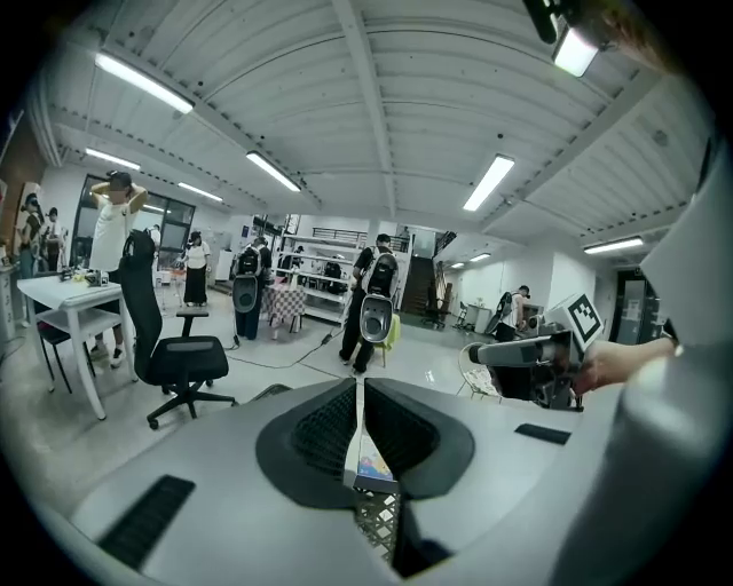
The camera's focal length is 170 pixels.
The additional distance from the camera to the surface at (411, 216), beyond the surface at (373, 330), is 1.80 m.
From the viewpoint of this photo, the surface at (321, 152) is 2.09 m away.
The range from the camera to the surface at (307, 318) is 3.61 m.
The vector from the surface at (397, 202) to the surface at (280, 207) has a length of 3.16 m.
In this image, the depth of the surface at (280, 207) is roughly 4.20 m.
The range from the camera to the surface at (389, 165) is 2.02 m.
